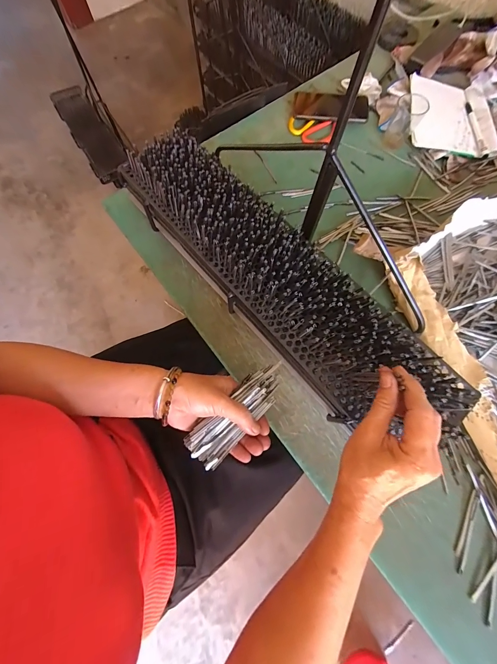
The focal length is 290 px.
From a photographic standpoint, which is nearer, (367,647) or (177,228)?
(177,228)

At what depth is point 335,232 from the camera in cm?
52.2

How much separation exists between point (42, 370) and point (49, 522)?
15.0 cm

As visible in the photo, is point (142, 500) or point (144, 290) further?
point (144, 290)

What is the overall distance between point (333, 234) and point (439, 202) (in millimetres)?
230

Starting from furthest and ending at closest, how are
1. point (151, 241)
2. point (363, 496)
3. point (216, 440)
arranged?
point (151, 241), point (216, 440), point (363, 496)

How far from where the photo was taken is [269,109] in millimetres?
611

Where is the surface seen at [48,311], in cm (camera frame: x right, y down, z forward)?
(-86.3, -10.3, 117.8)

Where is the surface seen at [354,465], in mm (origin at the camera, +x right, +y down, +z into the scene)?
(93, 115, 277)

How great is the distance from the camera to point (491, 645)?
0.392 meters

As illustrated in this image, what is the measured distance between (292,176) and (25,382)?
0.552 metres

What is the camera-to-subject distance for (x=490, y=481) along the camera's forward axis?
1.411ft

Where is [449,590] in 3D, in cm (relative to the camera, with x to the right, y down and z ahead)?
(24.4, 30.8, 40.5)

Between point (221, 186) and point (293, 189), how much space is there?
21.7 cm

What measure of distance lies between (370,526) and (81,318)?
1.208m

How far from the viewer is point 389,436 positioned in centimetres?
27.2

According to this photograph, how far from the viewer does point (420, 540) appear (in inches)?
16.45

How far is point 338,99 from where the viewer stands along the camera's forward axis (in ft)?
1.947

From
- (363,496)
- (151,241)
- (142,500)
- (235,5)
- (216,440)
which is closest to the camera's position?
(363,496)

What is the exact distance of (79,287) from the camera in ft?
3.822

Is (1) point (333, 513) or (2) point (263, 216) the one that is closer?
(1) point (333, 513)

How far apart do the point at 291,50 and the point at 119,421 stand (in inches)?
45.10

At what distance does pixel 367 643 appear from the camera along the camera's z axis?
0.922 meters
